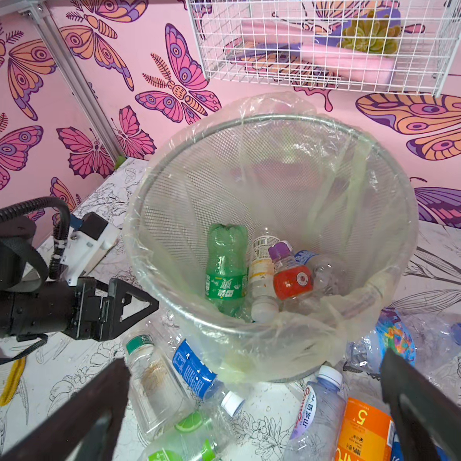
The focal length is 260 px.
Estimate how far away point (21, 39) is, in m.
0.57
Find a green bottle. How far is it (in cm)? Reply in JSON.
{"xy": [224, 269], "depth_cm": 36.0}
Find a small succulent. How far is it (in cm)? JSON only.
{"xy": [370, 35], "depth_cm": 27.1}
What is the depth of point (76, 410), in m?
0.07
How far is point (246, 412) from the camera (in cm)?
38.4
